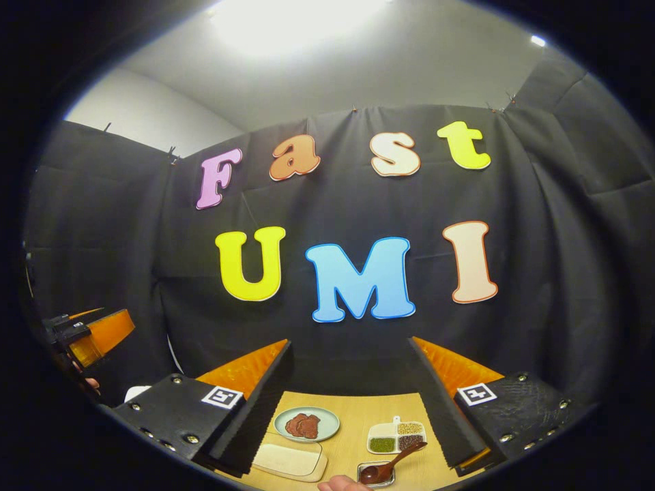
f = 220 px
Find the depth of the tabletop at (353,409). Measure in cm. Roughly is fine. About 51 centimeters
Find the depth of the spot at (228,330). Measure in cm. Roughly is fine. About 74 centimeters
Find the depth of the spot at (184,365). Measure in cm. Roughly is fine. About 71 centimeters
Find the depth of the spot at (304,165). Measure in cm. Roughly is fine. About 79 centimeters
